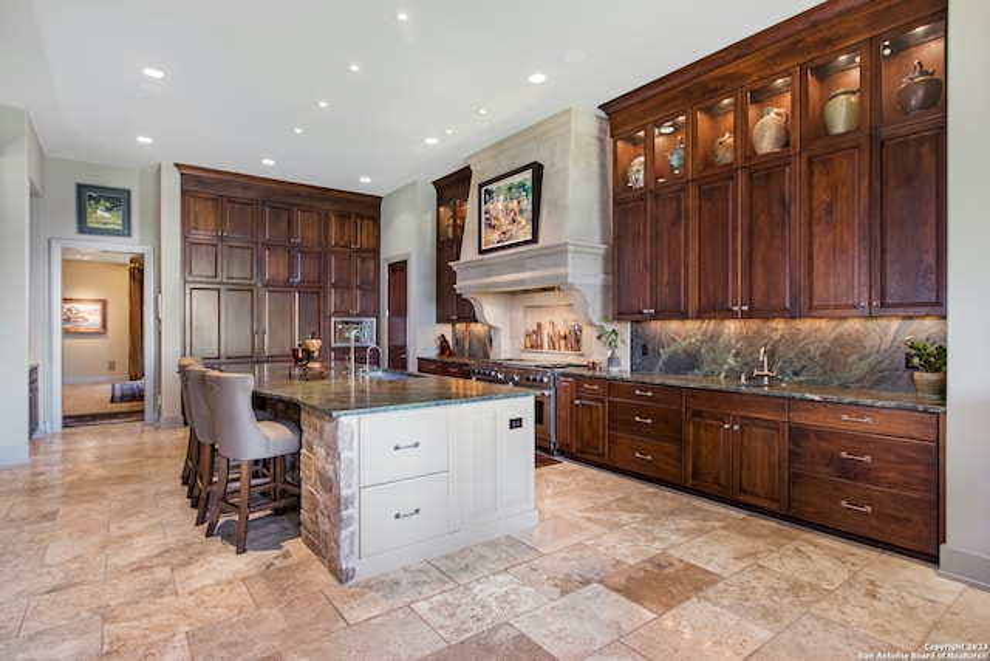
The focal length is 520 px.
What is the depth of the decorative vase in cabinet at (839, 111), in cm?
331.2
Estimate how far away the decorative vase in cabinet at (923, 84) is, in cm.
300.2
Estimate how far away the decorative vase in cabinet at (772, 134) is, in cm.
368.0
